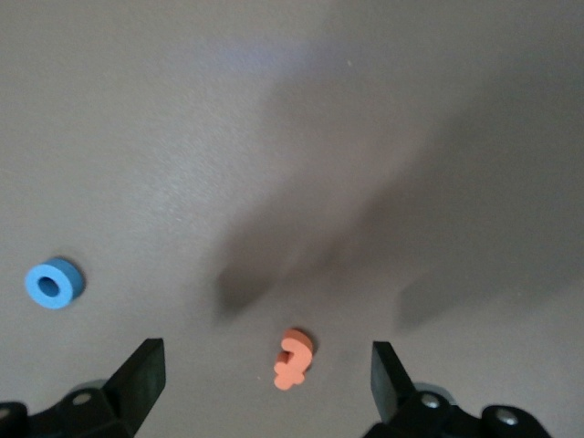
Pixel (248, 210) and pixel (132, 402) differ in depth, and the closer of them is pixel (132, 402).
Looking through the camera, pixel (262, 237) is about 166 millimeters away.
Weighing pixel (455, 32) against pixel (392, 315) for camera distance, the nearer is pixel (455, 32).
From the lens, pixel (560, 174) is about 144 millimeters away.
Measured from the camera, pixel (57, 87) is 156 millimeters away.
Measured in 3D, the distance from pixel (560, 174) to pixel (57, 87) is 220 millimeters.
